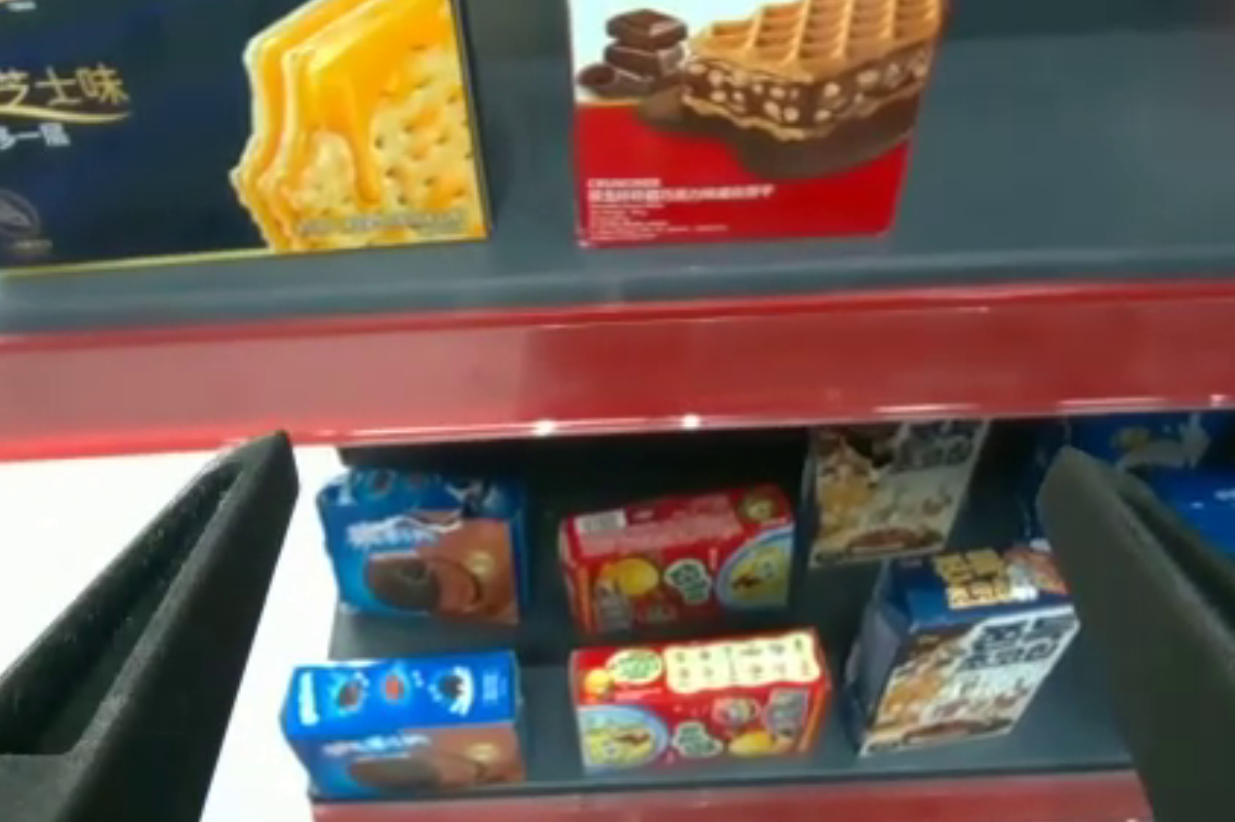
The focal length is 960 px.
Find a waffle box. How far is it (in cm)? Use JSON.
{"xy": [718, 697], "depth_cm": 55.7}
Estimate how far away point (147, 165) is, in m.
0.271
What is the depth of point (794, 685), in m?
0.555
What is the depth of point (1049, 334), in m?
0.285
